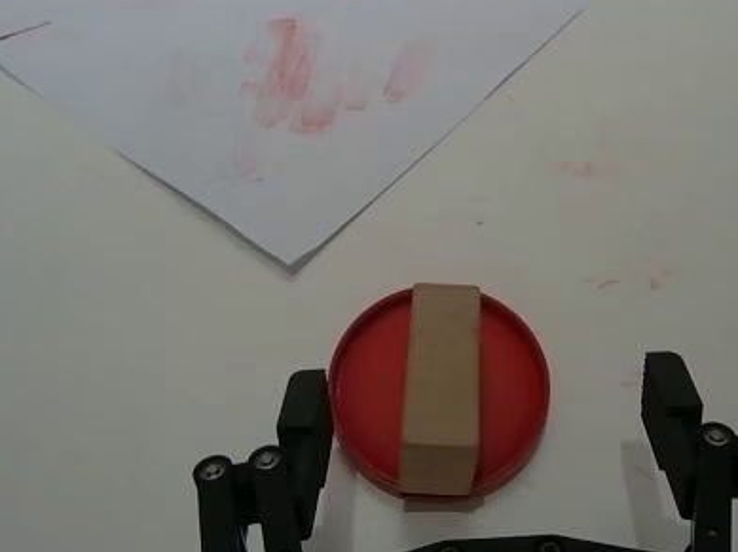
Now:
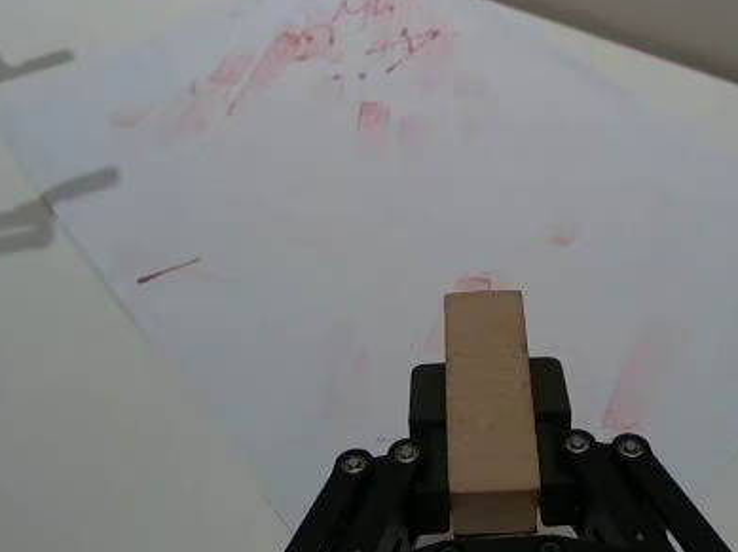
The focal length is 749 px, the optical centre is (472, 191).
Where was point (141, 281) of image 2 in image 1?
[0, 39]
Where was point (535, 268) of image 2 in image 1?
[329, 9]
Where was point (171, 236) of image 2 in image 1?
[22, 11]
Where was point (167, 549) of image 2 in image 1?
[48, 201]
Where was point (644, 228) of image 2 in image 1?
out of view
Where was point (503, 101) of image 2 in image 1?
out of view
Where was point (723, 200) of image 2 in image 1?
out of view
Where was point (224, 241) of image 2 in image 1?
[70, 11]
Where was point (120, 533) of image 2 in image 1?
[7, 196]
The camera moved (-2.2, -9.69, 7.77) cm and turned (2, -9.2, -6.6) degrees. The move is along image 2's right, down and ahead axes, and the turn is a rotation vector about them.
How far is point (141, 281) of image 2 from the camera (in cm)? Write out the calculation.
In image 1: (0, 39)
Lens distortion: small
With the camera's turn undone = (0, 39) rotated by (-2, 9.2, 6.6) degrees = (173, 35)
Parallax in y = 35 - 281 = -246 px
Pixels from centre = 35 - 191 = -156 px
Depth = (focal length * move down - pixels from centre * move ahead) / parallax = (749 * (-9.69) - (-156) * 7.77) / (-246) = (-7257.81 - (-1212.12)) / (-246) = -6045.69 / (-246) = 24.6 cm
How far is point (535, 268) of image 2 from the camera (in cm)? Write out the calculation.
In image 1: (329, 9)
Lens distortion: small
With the camera's turn undone = (329, 9) rotated by (-2, 9.2, 6.6) degrees = (471, 31)
Parallax in y = 31 - 268 = -237 px
Pixels from centre = 31 - 191 = -160 px
Depth = (focal length * move down - pixels from centre * move ahead) / parallax = (749 * (-9.69) - (-160) * 7.77) / (-237) = (-7257.81 - (-1243.2)) / (-237) = -6014.61 / (-237) = 25.4 cm
